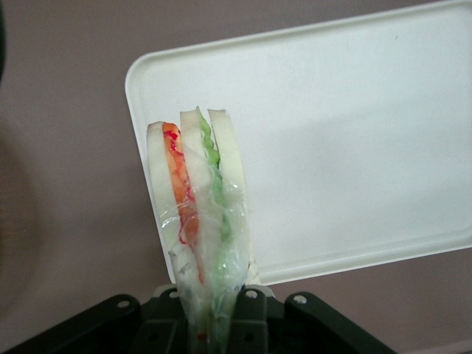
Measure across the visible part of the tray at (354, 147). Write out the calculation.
Physical size ~ 27.2 cm
Edges: (295, 29), (338, 271)
Apparent size = sqrt((338 - 295)**2 + (271 - 29)**2) = 246 px
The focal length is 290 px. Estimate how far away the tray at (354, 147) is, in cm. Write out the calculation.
Distance from the camera = focal length * physical size / apparent size = 290 * 27.2 / 246 = 32.1 cm
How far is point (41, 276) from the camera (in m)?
0.326
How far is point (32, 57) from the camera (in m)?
0.286
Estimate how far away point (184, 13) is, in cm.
28.4
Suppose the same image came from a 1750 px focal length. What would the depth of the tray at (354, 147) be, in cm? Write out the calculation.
Distance from the camera = focal length * physical size / apparent size = 1750 * 27.2 / 246 = 193.5 cm
